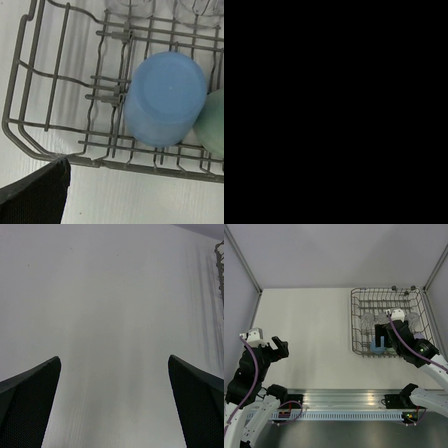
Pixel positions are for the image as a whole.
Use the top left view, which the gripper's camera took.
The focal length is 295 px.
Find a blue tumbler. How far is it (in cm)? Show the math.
Position in the image: (165, 97)
Endpoints: (131, 83), (198, 116)
Apparent size = sqrt((198 - 131)^2 + (116 - 83)^2) = 75 px
Real size ≈ 5.9 cm
Depth = focal length * real size / apparent size = 295 * 5.9 / 75 = 23.2 cm
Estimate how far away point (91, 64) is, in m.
0.375
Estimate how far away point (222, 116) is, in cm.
26.9
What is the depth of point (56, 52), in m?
0.375
